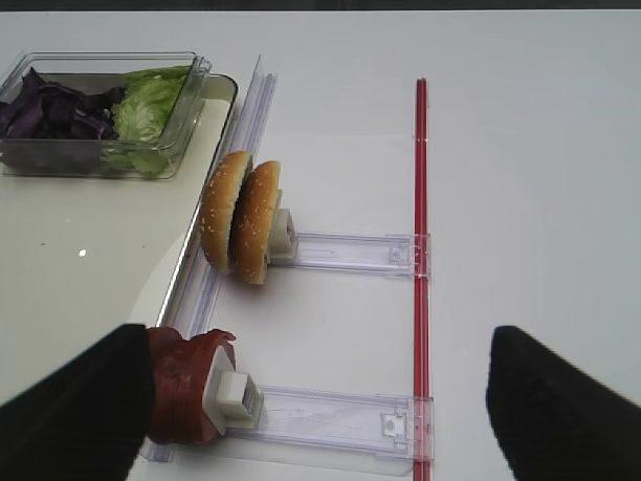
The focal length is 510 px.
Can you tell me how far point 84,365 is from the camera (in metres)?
0.095

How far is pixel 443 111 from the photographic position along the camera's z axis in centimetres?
49.8

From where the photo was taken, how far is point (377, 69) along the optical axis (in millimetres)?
544

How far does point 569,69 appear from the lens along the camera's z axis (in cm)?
52.1

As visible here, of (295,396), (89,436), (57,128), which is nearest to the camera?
(89,436)

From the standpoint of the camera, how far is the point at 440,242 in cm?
40.6

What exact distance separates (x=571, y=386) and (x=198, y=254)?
35.4 centimetres

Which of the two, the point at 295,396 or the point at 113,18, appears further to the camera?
the point at 113,18

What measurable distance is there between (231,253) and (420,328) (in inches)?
5.64

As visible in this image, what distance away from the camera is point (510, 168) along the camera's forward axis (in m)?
0.448

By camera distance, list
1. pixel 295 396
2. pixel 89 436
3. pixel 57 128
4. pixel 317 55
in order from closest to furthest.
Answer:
pixel 89 436 → pixel 295 396 → pixel 57 128 → pixel 317 55

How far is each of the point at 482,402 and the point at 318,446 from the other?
0.342 ft

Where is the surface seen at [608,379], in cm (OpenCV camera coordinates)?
(16.7, 8.1, 30.2)

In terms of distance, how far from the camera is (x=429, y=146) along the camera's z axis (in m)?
0.471

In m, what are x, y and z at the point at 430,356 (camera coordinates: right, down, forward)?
(0.076, 0.079, 0.353)

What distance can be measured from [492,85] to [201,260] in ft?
1.104

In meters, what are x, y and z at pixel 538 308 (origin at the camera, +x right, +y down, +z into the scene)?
(0.156, 0.049, 0.370)

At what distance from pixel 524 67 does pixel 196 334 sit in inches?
16.57

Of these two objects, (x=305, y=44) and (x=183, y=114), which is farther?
(x=305, y=44)

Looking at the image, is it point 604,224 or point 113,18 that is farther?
point 113,18

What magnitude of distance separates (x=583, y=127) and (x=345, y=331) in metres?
0.300

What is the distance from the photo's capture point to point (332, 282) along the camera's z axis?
0.394 m

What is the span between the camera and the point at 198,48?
590 mm
